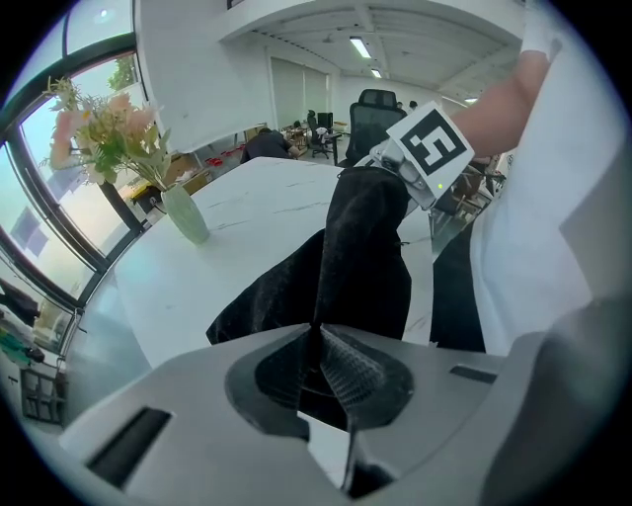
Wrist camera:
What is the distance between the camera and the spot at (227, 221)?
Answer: Close to 31.6 cm.
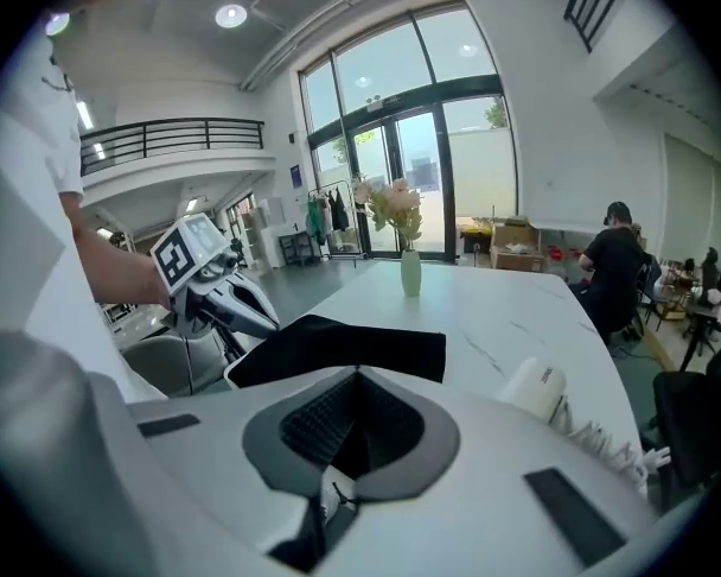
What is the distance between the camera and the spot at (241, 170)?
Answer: Close to 290.0 cm.
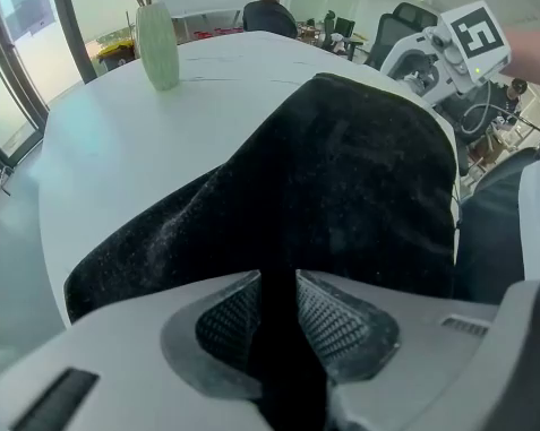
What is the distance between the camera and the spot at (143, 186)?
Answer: Close to 13.6 cm.
